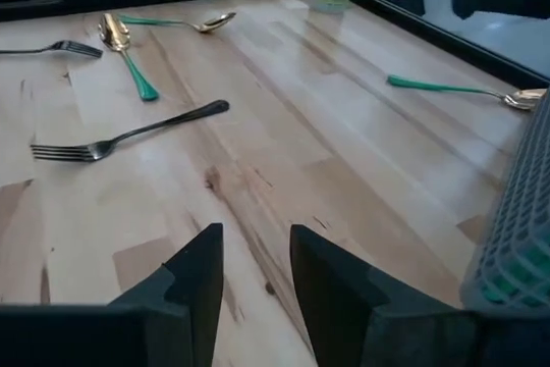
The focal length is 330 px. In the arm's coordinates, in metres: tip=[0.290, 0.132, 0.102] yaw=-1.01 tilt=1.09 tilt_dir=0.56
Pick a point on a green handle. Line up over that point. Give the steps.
Green handle: pixel (149, 93)
Spot straight below the gripper: (245, 348)
Error right in the picture: about -0.103 m
Error up in the picture: about 0.275 m
Picture right, in the arm's axes = (cos(yaw), sin(yaw)) = (cos(-1.01), sin(-1.01)) = (0.532, -0.847)
Picture up, in the arm's axes = (-sin(yaw), cos(yaw)) = (0.847, 0.532)
Move = error right * picture right + error up * picture up = -0.103 * (0.532, -0.847) + 0.275 * (0.847, 0.532) = (0.178, 0.234) m
Target = tip + move = (0.290, 0.132) + (0.178, 0.234) = (0.468, 0.366) m
Length of the move = sqrt(0.178^2 + 0.234^2) = 0.294 m
Lined up already (within 0.02 m)? 0.294 >= 0.02, so no
